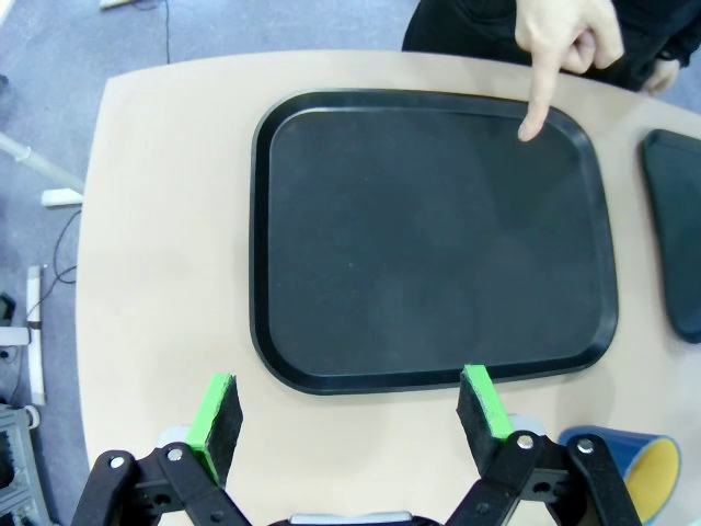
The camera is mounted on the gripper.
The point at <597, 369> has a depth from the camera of 33.6 cm.
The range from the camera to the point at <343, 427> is 31.7 cm.
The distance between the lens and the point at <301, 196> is 33.7 cm.
